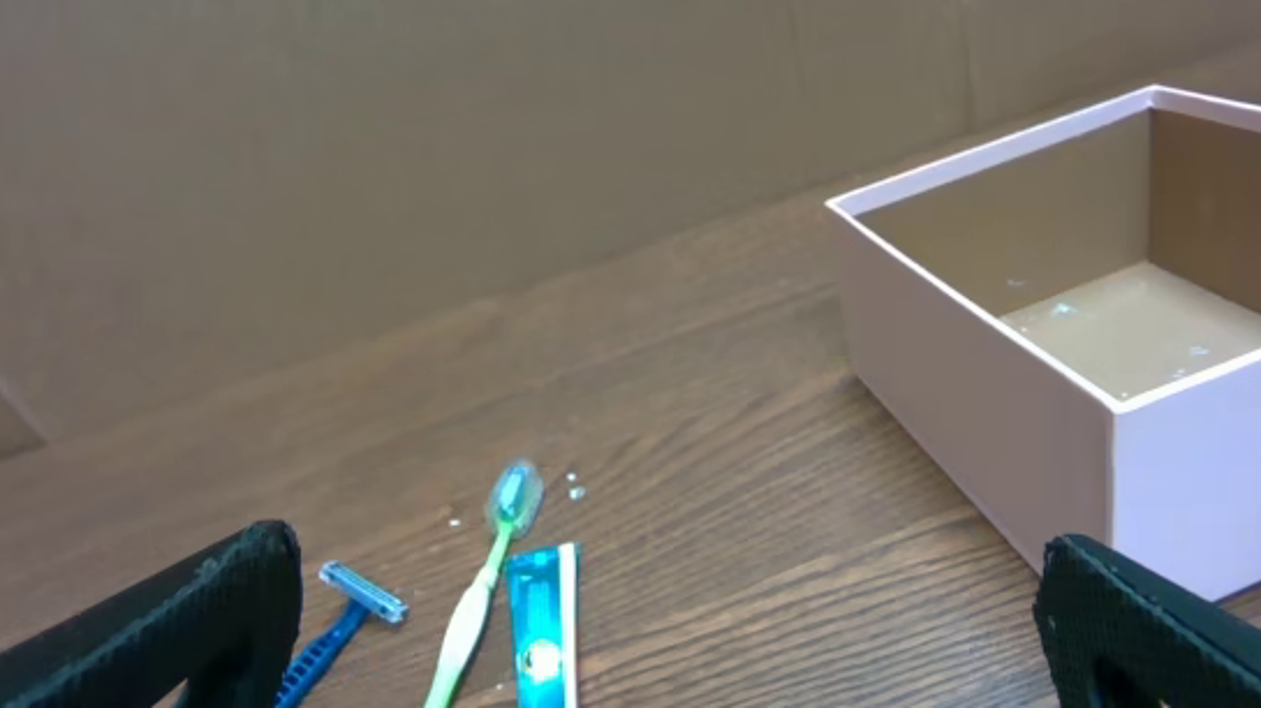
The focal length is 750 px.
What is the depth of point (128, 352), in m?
0.565
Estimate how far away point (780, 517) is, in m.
0.328
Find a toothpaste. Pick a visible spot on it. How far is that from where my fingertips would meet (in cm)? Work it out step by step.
Where the fingertips would meet: pixel (669, 559), depth ≈ 9.5 cm
Toothpaste: pixel (540, 628), depth ≈ 29.7 cm
Ahead = object depth - fingertip depth = 29.7 - 9.5 = 20.2 cm
Right of the fingertips ≈ -5.3 cm
Down from the fingertips ≈ 9.9 cm
Distance = √(ahead² + right² + down²) = √(20.2² + (-5.3)² + 9.9²) = 23.1 cm
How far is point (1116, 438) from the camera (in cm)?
19.6
